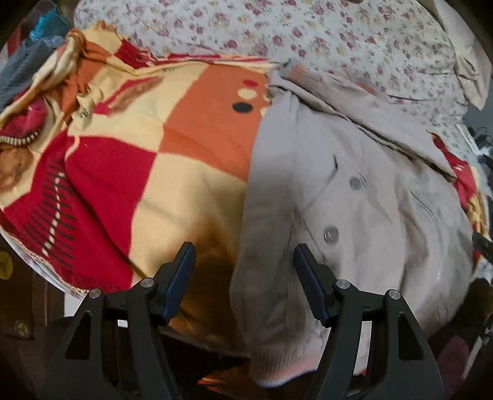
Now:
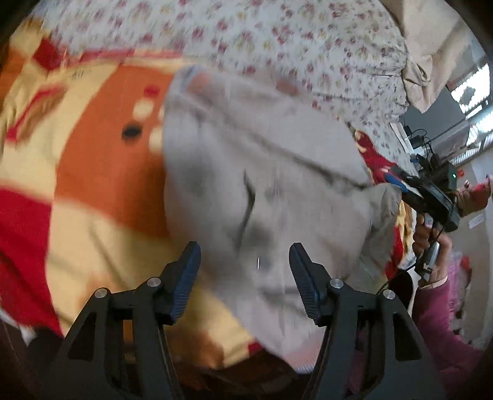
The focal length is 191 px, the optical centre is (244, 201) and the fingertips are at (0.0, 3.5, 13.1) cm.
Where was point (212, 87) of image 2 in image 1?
[311, 75]
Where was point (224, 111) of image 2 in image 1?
[322, 96]
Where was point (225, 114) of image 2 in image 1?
[326, 97]
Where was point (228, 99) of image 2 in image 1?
[327, 85]
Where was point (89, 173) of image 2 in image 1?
[199, 133]
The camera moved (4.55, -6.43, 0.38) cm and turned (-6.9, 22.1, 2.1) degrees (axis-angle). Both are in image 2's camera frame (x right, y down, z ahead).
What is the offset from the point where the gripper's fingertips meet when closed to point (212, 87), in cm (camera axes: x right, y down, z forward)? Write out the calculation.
Match in image 1: (311, 75)
Lens distortion: too large to triangulate
Depth by eye ≈ 20.9 cm
Right of the camera ≈ -4.0 cm
Down from the camera ≈ -14.6 cm
Offset = (right, down, depth) - fingertips = (-4.0, -14.6, 20.9) - (0.0, 3.5, 13.1) = (-4.0, -18.1, 7.8) cm
Is that point where the fingertips would close? no
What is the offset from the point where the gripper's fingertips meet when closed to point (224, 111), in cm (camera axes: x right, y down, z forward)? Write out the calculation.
Match in image 1: (322, 96)
Lens distortion: too large to triangulate
Depth by eye ≈ 22.3 cm
Right of the camera ≈ -2.6 cm
Down from the camera ≈ -11.5 cm
Offset = (right, down, depth) - fingertips = (-2.6, -11.5, 22.3) - (0.0, 3.5, 13.1) = (-2.6, -15.0, 9.2) cm
Is that point where the fingertips would close? no
